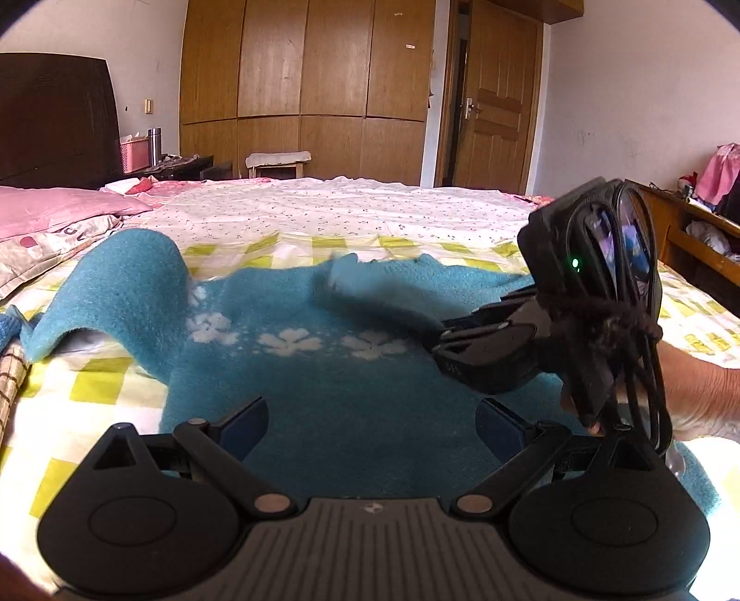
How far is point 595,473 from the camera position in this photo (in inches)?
2.45

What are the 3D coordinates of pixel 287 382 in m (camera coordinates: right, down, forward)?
(-0.063, 0.045, 0.247)

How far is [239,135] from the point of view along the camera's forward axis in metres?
1.902

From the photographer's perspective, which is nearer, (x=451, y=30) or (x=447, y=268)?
(x=447, y=268)

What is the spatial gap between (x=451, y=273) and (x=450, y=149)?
2.655 m

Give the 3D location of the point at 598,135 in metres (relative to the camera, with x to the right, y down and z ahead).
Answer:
(1.685, -1.389, 1.891)

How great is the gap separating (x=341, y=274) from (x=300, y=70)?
2080 millimetres

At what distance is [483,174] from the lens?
8.715 ft

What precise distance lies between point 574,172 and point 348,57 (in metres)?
1.923

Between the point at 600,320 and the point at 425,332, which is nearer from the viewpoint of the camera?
the point at 600,320

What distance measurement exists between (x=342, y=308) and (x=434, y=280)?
131mm

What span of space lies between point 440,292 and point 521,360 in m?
0.243

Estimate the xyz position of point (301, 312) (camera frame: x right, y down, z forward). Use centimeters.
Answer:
(-6.9, -0.9, 33.0)

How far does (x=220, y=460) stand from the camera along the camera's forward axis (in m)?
0.073

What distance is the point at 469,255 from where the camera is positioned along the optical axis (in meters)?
0.564

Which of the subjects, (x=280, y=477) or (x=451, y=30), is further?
(x=451, y=30)

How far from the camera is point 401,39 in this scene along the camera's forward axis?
168.6 cm

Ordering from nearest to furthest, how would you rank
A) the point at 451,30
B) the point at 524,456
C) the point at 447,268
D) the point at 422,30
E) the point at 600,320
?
the point at 524,456
the point at 600,320
the point at 447,268
the point at 422,30
the point at 451,30

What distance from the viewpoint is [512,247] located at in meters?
0.618

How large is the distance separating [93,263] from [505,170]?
10.324 feet

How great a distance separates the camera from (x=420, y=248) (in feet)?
1.762

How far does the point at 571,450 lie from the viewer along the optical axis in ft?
0.262

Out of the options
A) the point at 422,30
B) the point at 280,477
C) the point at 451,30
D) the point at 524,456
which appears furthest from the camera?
the point at 451,30
